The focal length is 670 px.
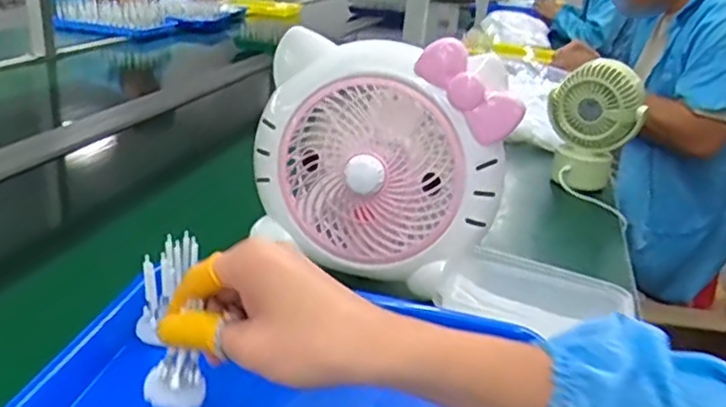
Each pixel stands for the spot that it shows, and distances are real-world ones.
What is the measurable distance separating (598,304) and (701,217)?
2.303ft

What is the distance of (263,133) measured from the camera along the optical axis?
0.665 meters

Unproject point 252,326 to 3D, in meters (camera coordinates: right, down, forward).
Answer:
(-0.059, 0.065, 0.348)

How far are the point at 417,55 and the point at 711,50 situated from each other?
61.6cm

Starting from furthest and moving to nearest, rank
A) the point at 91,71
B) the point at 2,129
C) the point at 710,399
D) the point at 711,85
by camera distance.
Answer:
the point at 91,71
the point at 2,129
the point at 711,85
the point at 710,399

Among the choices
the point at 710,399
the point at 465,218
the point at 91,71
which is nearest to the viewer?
the point at 710,399

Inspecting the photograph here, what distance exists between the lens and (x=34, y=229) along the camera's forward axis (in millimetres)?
1644

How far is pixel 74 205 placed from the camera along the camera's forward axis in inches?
64.88

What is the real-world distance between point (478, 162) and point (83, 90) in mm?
1600

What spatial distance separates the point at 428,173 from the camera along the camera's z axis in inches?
24.83

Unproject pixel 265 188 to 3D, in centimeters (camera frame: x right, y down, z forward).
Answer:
(-9.9, -1.5, 67.5)

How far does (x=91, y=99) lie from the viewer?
6.394 ft

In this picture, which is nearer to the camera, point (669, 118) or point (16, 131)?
point (669, 118)

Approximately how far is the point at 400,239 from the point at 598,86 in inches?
15.06

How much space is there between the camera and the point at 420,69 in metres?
0.603

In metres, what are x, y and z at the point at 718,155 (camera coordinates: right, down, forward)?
(0.604, -0.082, 1.156)

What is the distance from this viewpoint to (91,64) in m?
1.867

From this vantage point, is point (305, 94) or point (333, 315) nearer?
point (333, 315)

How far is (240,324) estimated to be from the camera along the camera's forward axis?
14.03 inches

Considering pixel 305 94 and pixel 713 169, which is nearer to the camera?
pixel 305 94

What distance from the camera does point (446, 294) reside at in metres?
0.635

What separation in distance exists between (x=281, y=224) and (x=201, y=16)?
1280 mm

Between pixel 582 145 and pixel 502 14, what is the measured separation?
80.5 centimetres
